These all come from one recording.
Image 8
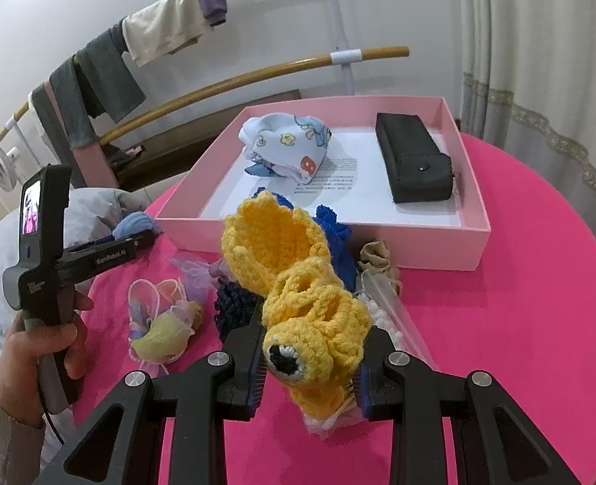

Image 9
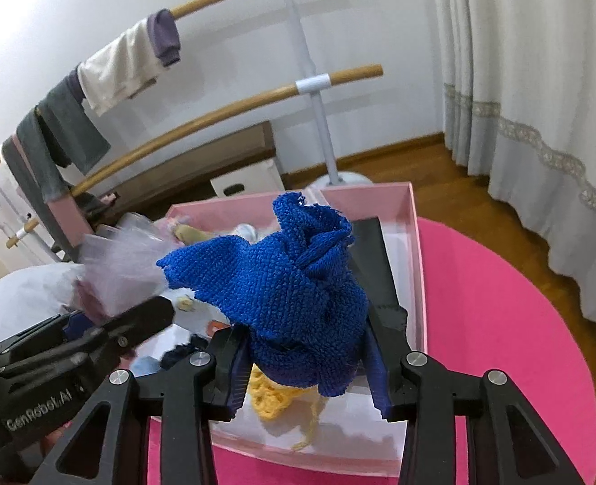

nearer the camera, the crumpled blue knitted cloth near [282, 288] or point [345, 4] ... crumpled blue knitted cloth near [282, 288]
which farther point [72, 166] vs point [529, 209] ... point [72, 166]
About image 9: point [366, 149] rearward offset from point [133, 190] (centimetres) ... 31.3
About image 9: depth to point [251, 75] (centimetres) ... 118.0
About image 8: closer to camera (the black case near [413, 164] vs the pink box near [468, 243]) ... pink box
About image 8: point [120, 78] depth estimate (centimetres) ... 92.1
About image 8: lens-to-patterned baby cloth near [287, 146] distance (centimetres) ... 26.7
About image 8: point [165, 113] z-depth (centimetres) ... 108.6
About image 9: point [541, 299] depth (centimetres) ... 17.9
